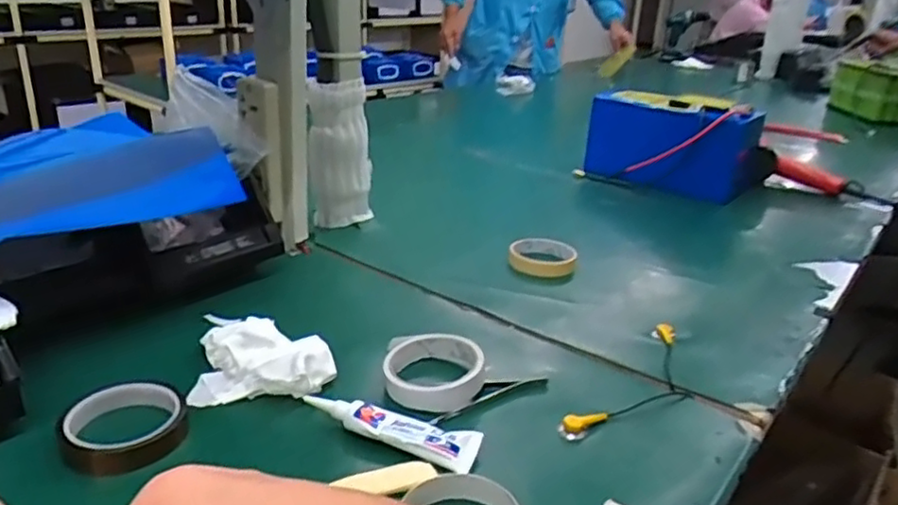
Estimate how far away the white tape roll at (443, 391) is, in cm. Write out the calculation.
Edge pixels: (382, 372), (484, 372)
Actual span ≈ 9.2 cm
Span in pixels = 484 - 382 = 102 px
Focal length ≈ 680 px
Depth = focal length × actual span / span in pixels = 680 × 9.2 / 102 = 61.3 cm
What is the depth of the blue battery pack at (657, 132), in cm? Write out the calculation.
Edge pixels: (588, 127), (774, 165)
Actual span ≈ 32.1 cm
Span in pixels = √((774 - 588)² + (165 - 127)²) = 190 px
Depth = focal length × actual span / span in pixels = 680 × 32.1 / 190 = 114.9 cm
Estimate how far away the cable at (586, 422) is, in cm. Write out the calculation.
Edge pixels: (561, 436), (685, 389)
Actual span ≈ 12.0 cm
Span in pixels = √((685 - 561)² + (436 - 389)²) = 133 px
Depth = focal length × actual span / span in pixels = 680 × 12.0 / 133 = 61.4 cm
